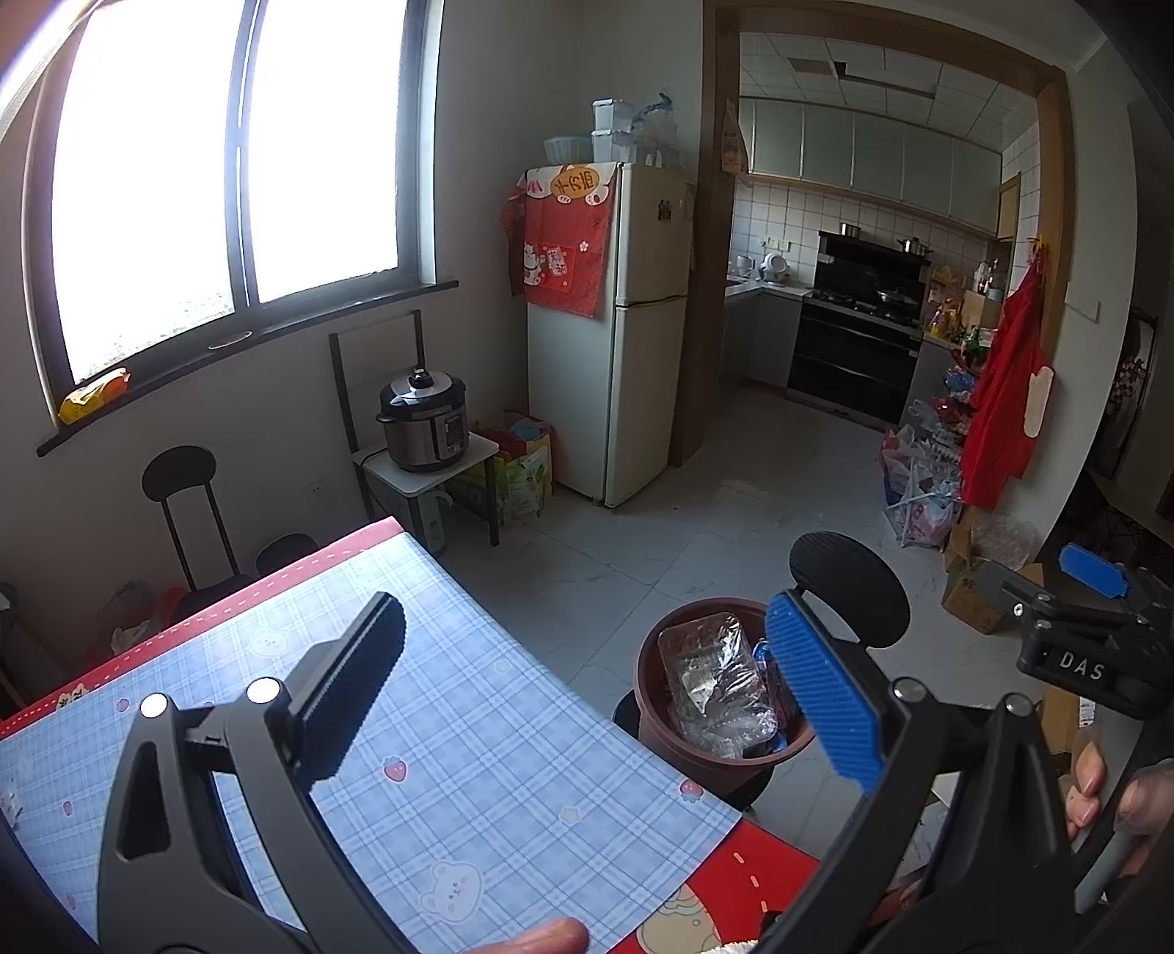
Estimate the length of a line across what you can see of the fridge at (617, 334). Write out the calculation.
Physical size ≈ 63.8 cm
Opposite edges: (527, 325), (681, 342)
Apparent size = √((681 - 527)² + (342 - 325)²) = 155 px
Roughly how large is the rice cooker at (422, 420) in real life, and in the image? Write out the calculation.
Physical size ≈ 31.7 cm
Opposite edges: (418, 367), (426, 471)
Apparent size = √((426 - 418)² + (471 - 367)²) = 104 px
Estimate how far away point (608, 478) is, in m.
1.846
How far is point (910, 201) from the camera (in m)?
2.091
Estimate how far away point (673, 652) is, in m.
0.548
